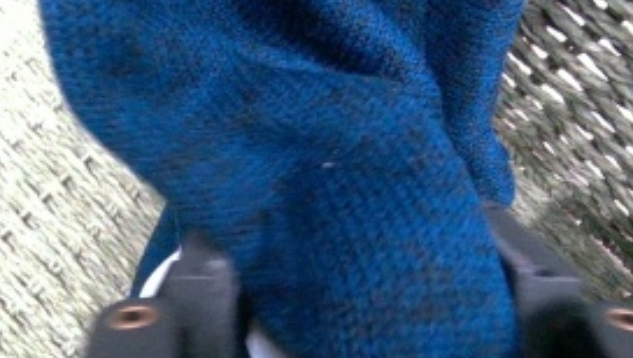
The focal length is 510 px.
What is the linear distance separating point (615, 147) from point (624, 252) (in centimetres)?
6.0

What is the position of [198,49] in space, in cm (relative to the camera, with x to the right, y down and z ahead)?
(-1.9, -2.1, 8.4)

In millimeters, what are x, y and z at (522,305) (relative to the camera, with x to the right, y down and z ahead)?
(30, 19, 74)

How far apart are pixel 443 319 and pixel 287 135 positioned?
36mm

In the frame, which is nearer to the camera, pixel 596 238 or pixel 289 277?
pixel 289 277

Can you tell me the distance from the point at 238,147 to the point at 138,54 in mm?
22

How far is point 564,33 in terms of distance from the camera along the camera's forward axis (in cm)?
12.8

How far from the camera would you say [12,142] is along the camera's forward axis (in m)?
0.197

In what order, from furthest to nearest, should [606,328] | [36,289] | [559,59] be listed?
[36,289], [559,59], [606,328]

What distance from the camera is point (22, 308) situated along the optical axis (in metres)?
0.185

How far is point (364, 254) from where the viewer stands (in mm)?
70

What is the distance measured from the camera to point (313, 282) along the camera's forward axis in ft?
0.236

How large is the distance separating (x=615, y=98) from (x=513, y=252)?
73 millimetres

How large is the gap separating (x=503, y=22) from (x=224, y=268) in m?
0.063

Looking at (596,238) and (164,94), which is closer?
(164,94)

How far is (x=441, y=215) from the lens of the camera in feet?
0.240

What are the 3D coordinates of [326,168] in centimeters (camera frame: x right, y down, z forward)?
(0.2, -0.2, 7.8)

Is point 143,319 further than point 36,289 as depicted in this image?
No

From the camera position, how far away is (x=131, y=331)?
6.4 centimetres

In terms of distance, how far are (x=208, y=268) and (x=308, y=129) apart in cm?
2.8

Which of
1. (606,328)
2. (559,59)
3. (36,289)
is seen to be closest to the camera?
(606,328)

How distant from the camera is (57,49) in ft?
0.260

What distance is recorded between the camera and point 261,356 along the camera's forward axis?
0.267 feet
